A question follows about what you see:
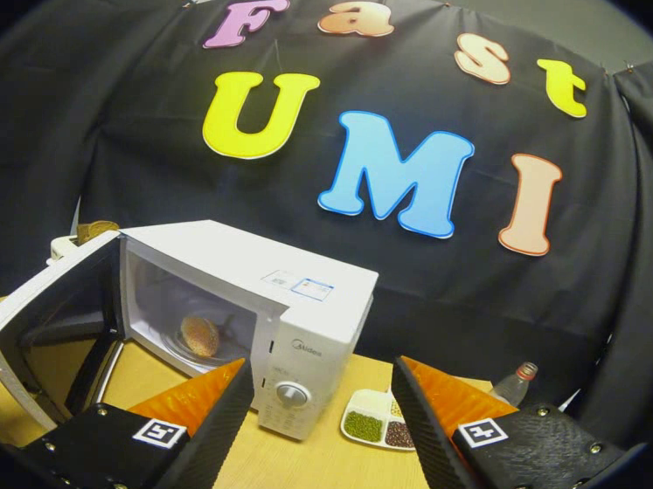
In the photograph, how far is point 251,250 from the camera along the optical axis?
1.558ft

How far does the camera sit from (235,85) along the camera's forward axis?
0.704 m

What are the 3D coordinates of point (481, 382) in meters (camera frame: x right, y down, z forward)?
(0.389, 0.391, 0.541)

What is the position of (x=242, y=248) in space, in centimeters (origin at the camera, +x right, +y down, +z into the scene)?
(-14.7, 0.8, 47.4)

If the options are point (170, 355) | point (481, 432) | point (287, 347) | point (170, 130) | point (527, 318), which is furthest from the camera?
point (170, 130)

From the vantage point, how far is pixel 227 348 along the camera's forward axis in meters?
0.448

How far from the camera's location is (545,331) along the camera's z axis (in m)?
0.555

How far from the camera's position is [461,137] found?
1.975 feet

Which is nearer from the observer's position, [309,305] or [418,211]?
[309,305]

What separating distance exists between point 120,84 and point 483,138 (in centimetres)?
131.2

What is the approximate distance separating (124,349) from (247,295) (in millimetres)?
343

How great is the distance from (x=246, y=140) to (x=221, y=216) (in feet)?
0.852

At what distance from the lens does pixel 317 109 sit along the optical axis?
2.226ft

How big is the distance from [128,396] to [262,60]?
1.027 m

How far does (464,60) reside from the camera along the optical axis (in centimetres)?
57.8

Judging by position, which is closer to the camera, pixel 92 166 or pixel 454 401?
pixel 454 401

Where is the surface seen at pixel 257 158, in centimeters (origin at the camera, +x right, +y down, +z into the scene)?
(-19.0, -27.0, 72.1)

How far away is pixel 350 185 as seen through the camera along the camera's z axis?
2.218 feet

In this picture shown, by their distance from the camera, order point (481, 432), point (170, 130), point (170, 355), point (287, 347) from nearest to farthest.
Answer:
point (481, 432), point (287, 347), point (170, 355), point (170, 130)

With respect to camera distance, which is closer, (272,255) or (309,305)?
(309,305)

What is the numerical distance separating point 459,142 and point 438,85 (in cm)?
20.5

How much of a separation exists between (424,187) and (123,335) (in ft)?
2.479

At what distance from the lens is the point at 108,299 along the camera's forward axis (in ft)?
1.235
